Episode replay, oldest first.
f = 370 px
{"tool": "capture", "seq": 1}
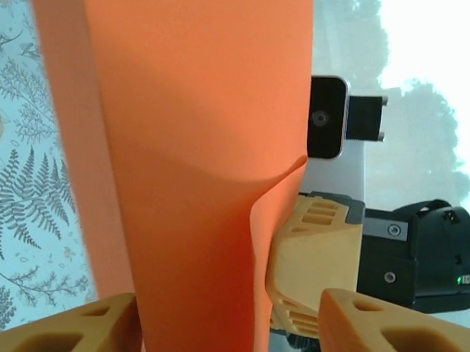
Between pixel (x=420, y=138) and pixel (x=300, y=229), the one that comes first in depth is pixel (x=300, y=229).
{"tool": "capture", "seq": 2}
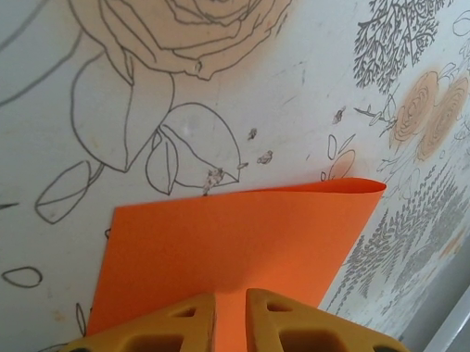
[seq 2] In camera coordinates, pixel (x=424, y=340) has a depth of 26.3 in.
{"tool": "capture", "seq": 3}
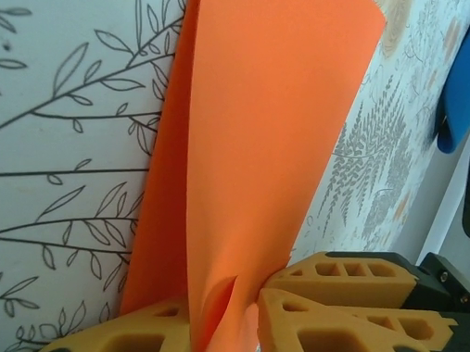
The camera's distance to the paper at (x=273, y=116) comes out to 4.0 in.
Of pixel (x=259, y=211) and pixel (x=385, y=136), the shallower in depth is pixel (x=259, y=211).
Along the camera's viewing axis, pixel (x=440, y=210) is 25.7 in out.
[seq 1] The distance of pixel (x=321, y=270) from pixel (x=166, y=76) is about 3.0 in.
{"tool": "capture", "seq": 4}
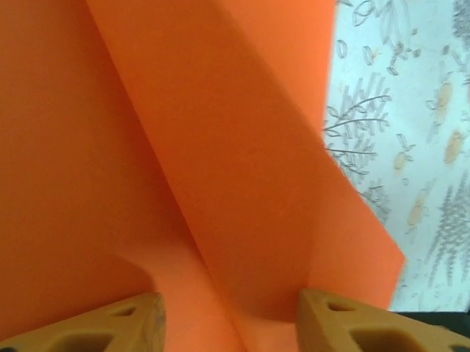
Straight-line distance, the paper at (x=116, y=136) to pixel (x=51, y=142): 0.5 in.
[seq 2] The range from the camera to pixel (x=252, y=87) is 2.6 in.
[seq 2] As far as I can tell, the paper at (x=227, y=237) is 3.2 in from the camera.
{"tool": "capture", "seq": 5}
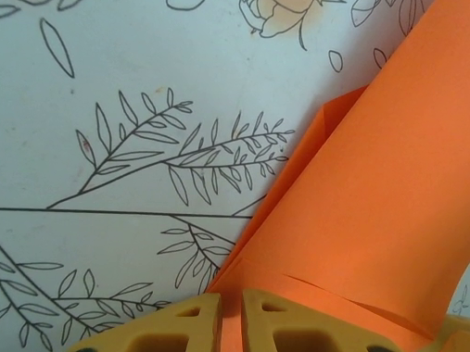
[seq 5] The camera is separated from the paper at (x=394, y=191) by 4.3 in.
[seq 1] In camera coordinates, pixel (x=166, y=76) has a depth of 2.7 in.
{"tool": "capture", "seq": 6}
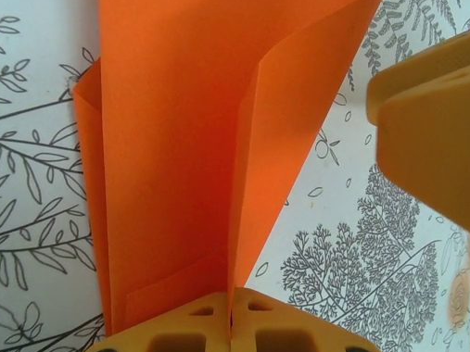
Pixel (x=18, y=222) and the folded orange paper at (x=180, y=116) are 1.7 in apart.
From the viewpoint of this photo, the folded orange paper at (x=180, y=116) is 3.5 in away.
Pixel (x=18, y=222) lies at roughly 2.7 in from the camera.
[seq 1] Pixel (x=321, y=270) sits 4.4 in from the camera.
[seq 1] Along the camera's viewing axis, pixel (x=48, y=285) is 14.1 in out.
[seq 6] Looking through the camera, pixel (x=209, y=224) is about 3.8 in away.
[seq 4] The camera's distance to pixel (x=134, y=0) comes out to 2.6 in.
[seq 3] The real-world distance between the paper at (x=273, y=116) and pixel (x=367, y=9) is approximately 2.6 in.
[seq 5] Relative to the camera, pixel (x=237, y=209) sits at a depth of 3.5 in.
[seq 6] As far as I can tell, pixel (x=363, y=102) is 5.6 in from the camera.
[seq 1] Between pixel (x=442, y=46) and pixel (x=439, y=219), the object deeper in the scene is pixel (x=442, y=46).
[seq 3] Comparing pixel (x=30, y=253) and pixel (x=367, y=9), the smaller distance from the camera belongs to pixel (x=30, y=253).
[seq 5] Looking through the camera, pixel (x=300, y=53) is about 3.2 in away.
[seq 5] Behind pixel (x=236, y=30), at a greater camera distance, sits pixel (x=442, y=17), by 0.8 in.
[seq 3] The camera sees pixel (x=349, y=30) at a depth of 4.8 in.
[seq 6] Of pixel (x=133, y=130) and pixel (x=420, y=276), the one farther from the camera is pixel (x=420, y=276).
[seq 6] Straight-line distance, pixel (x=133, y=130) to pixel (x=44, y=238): 1.1 in.
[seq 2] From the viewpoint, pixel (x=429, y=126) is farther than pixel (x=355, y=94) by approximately 2.2 in.
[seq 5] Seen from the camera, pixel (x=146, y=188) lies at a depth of 2.9 in.
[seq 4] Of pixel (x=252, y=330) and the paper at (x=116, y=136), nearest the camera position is the paper at (x=116, y=136).
